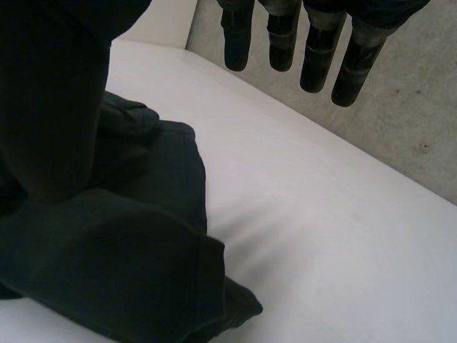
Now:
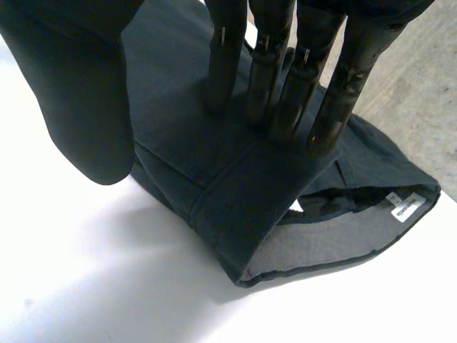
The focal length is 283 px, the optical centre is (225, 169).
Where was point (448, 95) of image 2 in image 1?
[401, 96]
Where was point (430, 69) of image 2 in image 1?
[379, 75]
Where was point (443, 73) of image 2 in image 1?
[391, 77]
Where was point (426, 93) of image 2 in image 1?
[381, 97]
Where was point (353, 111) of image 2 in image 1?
[320, 125]
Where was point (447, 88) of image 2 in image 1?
[398, 90]
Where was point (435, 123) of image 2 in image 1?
[396, 123]
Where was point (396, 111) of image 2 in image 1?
[359, 118]
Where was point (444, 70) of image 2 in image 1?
[391, 74]
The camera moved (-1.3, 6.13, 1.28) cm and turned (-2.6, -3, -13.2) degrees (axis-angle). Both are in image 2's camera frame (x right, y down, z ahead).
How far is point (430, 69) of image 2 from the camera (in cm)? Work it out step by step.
Match in image 1: (379, 75)
Lens distortion: small
Without the rotation = (379, 75) rotated by (2.6, 3, 13.2) degrees = (421, 99)
Parallax in y = 99 - 69 = 30 px
Pixels from centre = 99 - 169 = -70 px
Depth = (focal length * move down - pixels from centre * move ahead) / parallax = (283 * 6.13 - (-70) * 1.28) / 30 = (1734.79 - (-89.6)) / 30 = 1824.39 / 30 = 60.8 cm
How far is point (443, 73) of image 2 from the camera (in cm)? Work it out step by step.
Match in image 1: (391, 77)
Lens distortion: small
Without the rotation = (391, 77) rotated by (2.6, 3, 13.2) degrees = (433, 104)
Parallax in y = 104 - 73 = 31 px
Pixels from centre = 104 - 169 = -65 px
Depth = (focal length * move down - pixels from centre * move ahead) / parallax = (283 * 6.13 - (-65) * 1.28) / 31 = (1734.79 - (-83.2)) / 31 = 1817.99 / 31 = 58.6 cm
